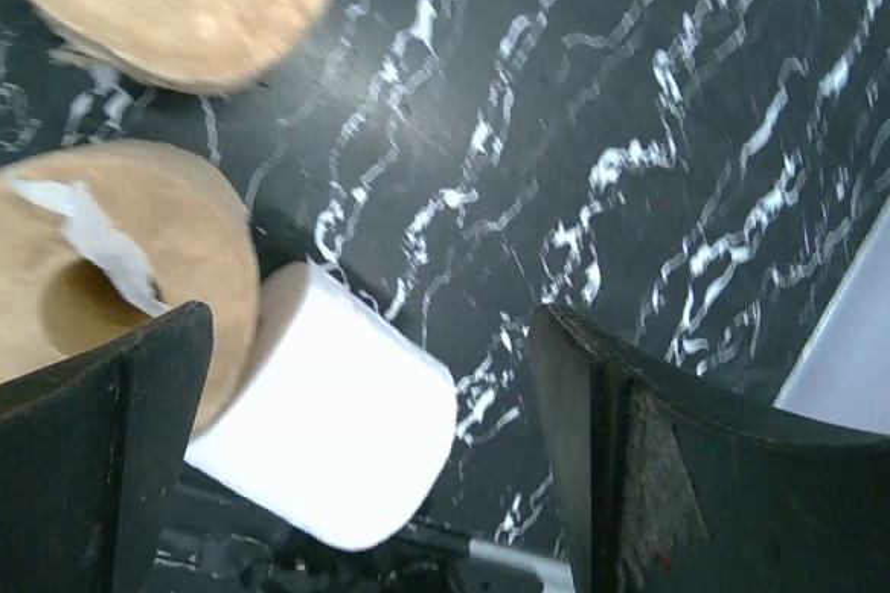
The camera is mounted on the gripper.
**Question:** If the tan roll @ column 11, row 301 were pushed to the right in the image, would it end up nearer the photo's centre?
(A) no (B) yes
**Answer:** (B)

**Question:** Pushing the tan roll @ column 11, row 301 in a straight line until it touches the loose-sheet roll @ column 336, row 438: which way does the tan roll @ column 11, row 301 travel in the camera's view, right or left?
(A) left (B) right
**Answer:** (B)

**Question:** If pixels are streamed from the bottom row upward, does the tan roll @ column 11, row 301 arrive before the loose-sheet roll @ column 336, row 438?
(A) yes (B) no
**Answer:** (B)

